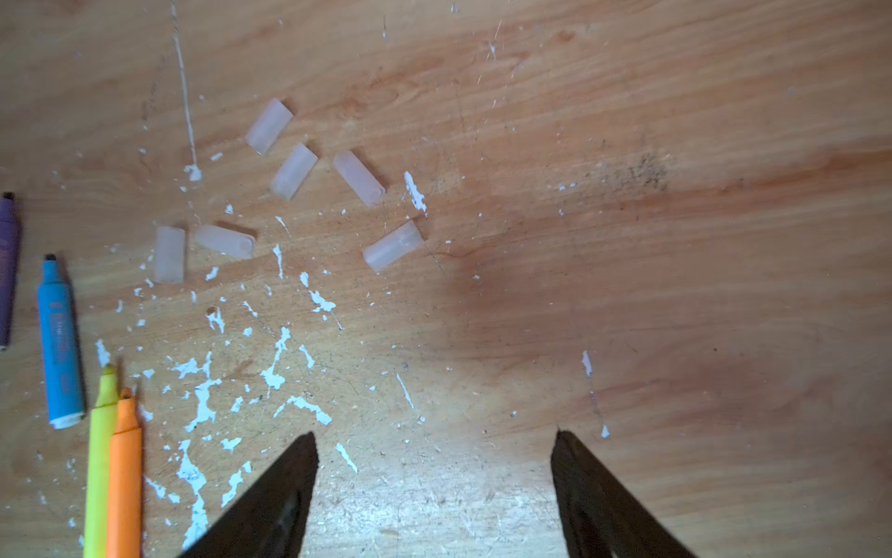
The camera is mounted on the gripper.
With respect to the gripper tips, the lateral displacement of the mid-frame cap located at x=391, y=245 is 25 millimeters to the left.
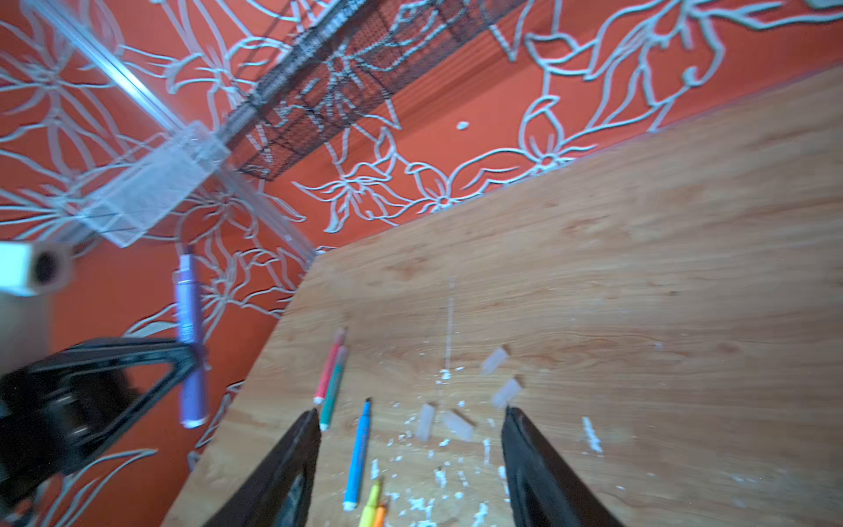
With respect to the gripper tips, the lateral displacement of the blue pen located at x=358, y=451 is 67 millimeters to the left.
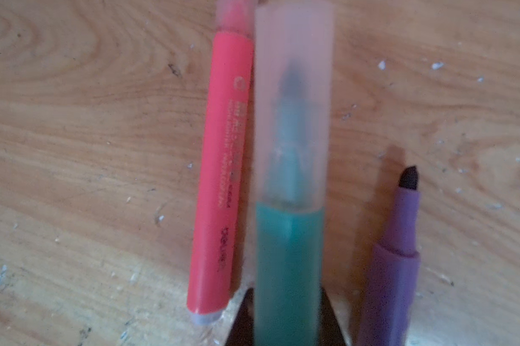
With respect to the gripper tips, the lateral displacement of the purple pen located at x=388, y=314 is 37 millimeters to the right.
